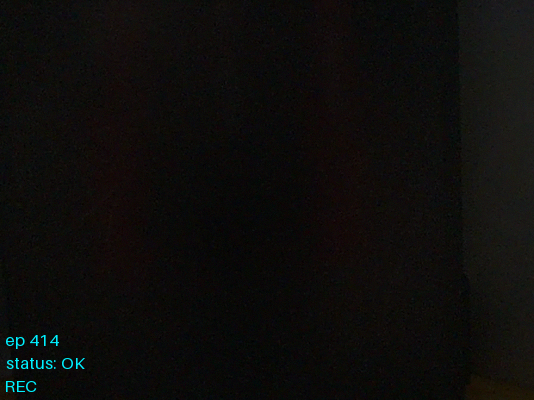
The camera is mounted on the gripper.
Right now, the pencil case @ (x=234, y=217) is 4.8 cm from the gripper tips.
